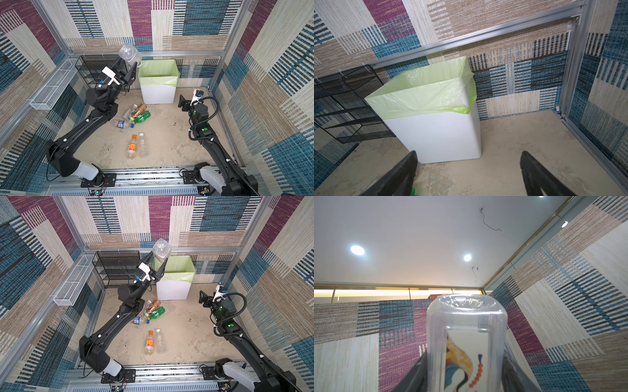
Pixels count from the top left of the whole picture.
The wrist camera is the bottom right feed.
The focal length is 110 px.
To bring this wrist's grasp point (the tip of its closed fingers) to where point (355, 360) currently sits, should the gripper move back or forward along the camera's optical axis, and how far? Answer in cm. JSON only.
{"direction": "forward", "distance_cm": 26.9}

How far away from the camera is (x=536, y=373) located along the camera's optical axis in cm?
61.7

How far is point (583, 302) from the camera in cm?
46.8

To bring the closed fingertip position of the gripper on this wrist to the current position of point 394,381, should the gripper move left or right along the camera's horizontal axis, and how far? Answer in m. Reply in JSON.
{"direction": "left", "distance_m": 0.247}

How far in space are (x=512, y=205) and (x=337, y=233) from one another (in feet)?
7.169

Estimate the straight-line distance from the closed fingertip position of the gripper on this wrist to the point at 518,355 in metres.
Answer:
0.772

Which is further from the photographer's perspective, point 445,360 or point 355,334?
point 355,334

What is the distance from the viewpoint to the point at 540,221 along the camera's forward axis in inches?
82.00

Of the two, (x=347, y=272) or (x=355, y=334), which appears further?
(x=347, y=272)

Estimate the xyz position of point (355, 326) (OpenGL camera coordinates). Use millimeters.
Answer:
(-401, -123, -405)

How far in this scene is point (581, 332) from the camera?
1.560ft

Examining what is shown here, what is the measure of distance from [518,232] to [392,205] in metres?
2.046

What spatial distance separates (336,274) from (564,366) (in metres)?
2.469

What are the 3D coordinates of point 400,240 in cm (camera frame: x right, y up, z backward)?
(-83.9, 62.0, -144.3)

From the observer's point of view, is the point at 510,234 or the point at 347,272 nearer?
the point at 347,272

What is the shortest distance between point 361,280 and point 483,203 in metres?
2.077

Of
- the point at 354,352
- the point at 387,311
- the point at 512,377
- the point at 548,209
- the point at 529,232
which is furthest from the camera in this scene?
the point at 529,232

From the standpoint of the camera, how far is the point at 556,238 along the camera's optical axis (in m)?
0.537

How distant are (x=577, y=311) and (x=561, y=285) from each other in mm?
121

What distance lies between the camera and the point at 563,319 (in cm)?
51.8

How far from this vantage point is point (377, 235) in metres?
1.302

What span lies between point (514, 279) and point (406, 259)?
5.276ft

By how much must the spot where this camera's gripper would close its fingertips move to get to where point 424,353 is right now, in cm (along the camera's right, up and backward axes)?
(-3.1, 0.5, 0.9)

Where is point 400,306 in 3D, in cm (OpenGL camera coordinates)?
(-30.6, -6.7, -52.1)

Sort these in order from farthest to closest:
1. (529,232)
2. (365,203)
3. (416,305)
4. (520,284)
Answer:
(529,232) > (365,203) > (520,284) > (416,305)

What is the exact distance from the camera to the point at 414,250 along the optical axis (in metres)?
1.621

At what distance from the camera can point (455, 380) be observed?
0.235 feet
